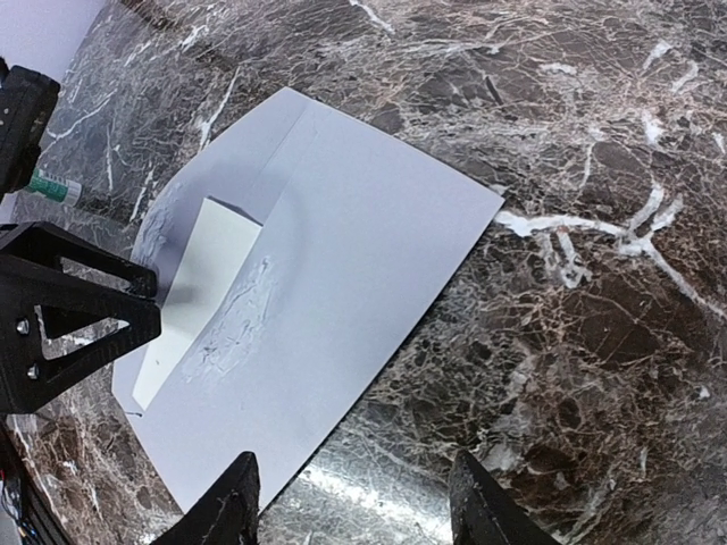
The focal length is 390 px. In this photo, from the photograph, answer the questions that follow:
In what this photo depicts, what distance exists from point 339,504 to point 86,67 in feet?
1.882

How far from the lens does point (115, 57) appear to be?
34.3 cm

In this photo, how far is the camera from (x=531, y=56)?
0.460 ft

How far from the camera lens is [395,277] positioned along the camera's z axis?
149 mm

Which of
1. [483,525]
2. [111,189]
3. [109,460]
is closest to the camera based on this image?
[483,525]

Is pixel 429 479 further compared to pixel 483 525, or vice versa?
pixel 429 479

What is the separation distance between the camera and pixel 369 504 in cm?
13.6

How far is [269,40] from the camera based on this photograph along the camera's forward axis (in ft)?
0.706

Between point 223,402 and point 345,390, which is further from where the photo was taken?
point 223,402

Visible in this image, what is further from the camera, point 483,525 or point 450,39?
point 450,39

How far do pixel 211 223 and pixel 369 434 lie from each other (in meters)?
0.133

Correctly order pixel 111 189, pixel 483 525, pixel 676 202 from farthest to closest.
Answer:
pixel 111 189 → pixel 676 202 → pixel 483 525

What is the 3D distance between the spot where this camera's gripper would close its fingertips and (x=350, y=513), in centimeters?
6.4

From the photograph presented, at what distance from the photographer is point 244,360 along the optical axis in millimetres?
173

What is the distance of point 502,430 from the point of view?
0.122 metres

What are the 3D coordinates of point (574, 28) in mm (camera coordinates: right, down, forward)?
(100, -111, 132)

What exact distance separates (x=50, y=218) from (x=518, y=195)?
1.429ft

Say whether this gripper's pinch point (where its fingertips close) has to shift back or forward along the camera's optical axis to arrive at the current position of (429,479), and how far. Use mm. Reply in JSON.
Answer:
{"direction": "forward", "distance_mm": 35}

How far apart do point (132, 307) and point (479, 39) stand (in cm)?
20.0

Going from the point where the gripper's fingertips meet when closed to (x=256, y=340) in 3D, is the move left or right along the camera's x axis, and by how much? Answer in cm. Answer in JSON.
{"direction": "left", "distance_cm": 4.4}

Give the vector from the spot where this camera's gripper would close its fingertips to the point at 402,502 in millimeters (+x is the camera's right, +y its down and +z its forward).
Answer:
(19, 36, 37)

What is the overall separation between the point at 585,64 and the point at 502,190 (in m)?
0.072

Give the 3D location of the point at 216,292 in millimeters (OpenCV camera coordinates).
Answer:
(-68, 9, 187)

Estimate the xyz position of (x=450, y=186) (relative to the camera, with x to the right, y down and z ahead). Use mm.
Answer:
(38, -34, 146)

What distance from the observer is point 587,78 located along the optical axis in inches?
5.02

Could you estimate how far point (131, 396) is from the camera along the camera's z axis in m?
0.209

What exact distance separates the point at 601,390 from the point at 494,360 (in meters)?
0.040
